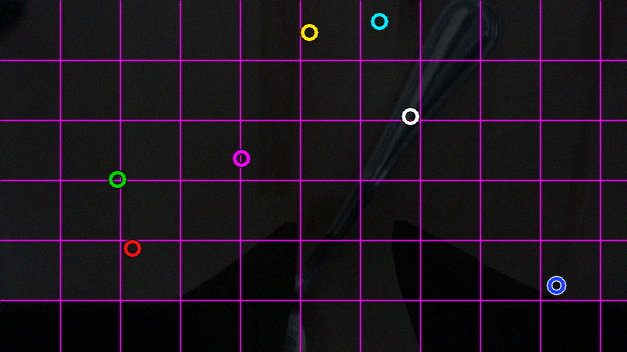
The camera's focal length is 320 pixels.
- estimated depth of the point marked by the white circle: 0.109 m.
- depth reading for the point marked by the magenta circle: 0.109 m.
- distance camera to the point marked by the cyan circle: 0.102 m.
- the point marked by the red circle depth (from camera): 0.113 m.
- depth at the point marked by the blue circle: 0.127 m.
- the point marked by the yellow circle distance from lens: 0.102 m.
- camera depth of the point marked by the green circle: 0.108 m.
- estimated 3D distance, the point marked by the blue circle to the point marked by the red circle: 0.165 m.
